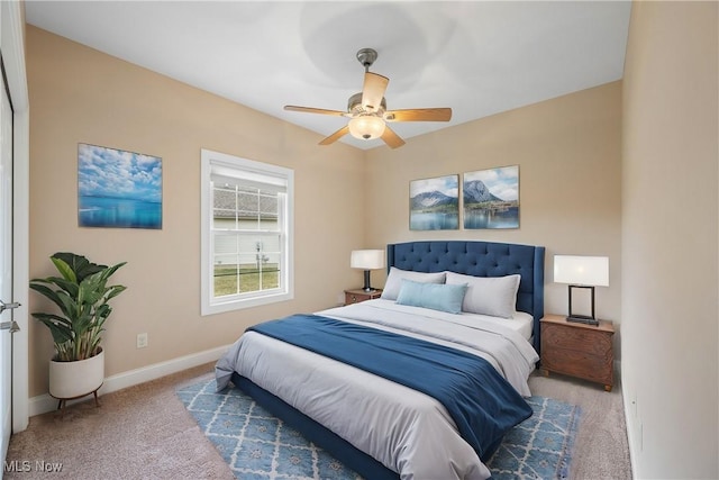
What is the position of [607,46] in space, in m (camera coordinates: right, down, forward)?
(1.90, -1.48, 2.45)

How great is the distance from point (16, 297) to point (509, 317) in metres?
3.82

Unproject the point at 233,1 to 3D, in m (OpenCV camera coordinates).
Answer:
(-0.81, -1.52, 2.04)

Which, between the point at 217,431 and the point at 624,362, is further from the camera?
the point at 624,362

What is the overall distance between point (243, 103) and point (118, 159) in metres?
1.37

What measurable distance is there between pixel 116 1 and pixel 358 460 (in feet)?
10.4

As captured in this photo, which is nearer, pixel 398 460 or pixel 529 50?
pixel 398 460

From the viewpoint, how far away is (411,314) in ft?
9.99

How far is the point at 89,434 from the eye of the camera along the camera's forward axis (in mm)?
2100

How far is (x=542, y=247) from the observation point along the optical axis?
332 centimetres

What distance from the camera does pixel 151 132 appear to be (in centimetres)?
290

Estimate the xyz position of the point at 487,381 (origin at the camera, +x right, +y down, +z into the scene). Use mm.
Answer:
(740, 821, 1852)

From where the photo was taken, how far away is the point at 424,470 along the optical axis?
137cm

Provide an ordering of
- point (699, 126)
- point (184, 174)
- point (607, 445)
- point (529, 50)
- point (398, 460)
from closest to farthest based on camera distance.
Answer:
point (699, 126) < point (398, 460) < point (607, 445) < point (529, 50) < point (184, 174)

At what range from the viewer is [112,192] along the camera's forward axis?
2.68 metres

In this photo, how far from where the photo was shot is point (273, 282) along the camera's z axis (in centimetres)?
403

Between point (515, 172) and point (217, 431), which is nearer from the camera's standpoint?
point (217, 431)

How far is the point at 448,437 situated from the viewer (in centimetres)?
145

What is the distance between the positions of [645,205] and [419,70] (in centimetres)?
198

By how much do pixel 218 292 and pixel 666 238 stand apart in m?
3.62

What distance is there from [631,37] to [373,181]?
10.8 ft

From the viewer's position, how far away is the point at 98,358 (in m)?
2.37

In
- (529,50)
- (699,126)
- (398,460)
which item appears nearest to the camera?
(699,126)
